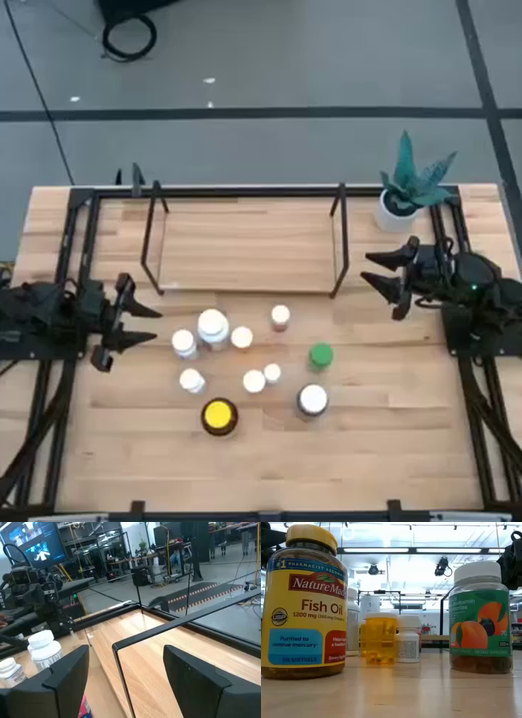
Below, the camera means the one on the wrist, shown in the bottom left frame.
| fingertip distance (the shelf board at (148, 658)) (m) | 0.265 |
